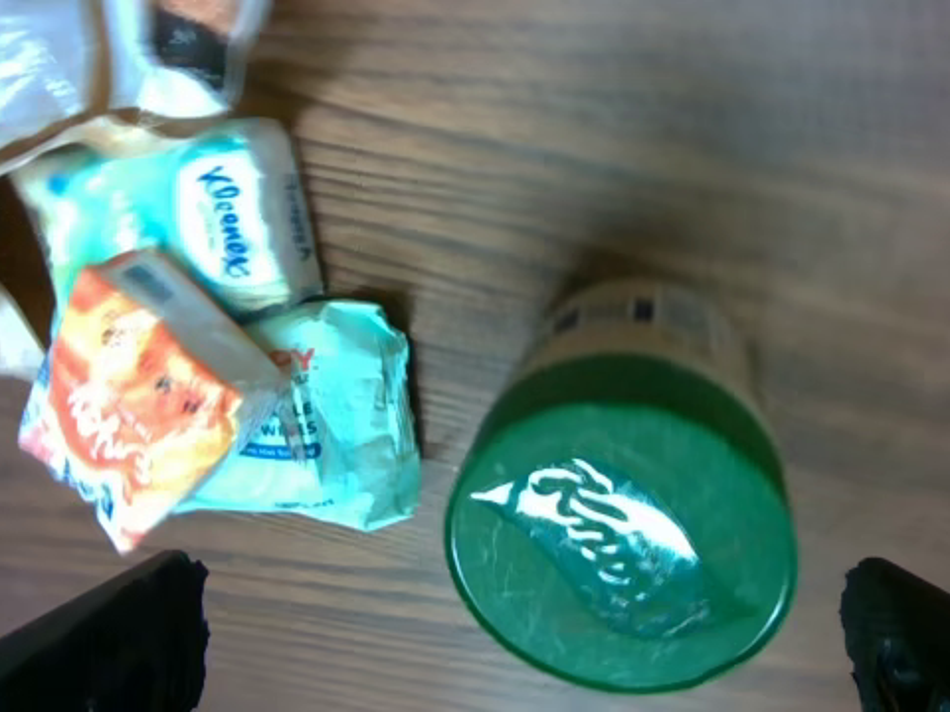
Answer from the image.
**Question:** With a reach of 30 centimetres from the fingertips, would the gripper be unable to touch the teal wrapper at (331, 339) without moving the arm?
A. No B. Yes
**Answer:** A. No

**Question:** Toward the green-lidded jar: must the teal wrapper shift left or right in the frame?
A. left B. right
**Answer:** B. right

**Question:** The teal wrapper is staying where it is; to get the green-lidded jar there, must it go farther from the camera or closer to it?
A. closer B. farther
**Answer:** B. farther

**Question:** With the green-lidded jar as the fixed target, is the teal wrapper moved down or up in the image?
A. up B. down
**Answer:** B. down

